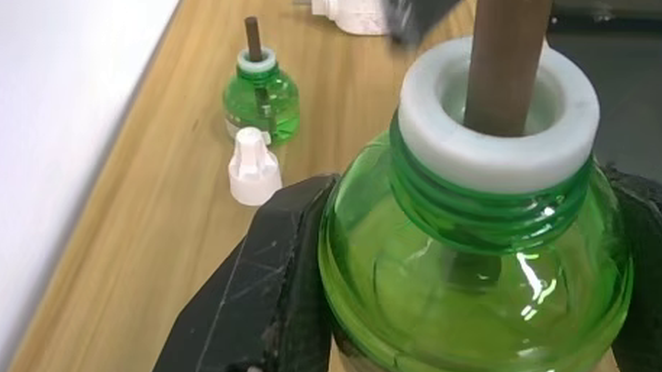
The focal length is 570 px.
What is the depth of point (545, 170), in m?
0.061
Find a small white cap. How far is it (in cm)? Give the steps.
Position in the image: (257, 181)
Endpoints: (229, 167), (278, 167)
Size in the image = 278 - 229 = 49 px
True size: about 2.4 cm
Depth = focal length * true size / size in the image = 570 * 2.4 / 49 = 27.9 cm
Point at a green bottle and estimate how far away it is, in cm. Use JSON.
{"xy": [475, 261], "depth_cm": 6.7}
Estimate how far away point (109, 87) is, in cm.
33.1
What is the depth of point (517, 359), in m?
0.068
